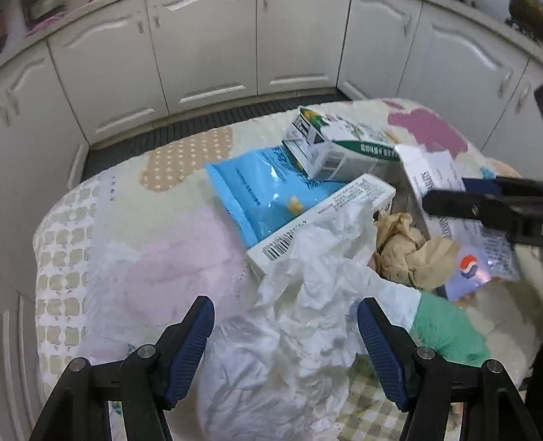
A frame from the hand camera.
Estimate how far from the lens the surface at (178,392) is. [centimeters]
6.5 cm.
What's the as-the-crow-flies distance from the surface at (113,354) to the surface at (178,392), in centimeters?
12.3 cm.
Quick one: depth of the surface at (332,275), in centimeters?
11.0 cm.
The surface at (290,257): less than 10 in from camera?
Yes.
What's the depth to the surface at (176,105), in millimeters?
1111 mm.
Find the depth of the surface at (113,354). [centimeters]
14.3 cm.
